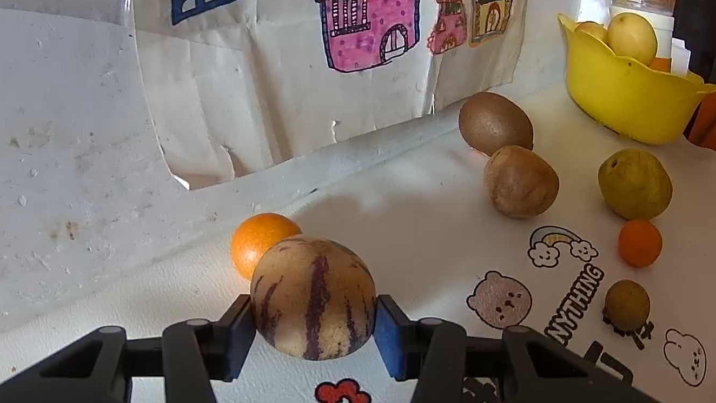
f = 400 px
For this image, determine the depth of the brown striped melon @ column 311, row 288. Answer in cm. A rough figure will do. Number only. 13
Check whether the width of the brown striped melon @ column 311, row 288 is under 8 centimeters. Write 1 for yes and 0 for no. 1
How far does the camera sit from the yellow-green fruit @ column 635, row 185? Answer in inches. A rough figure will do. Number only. 8
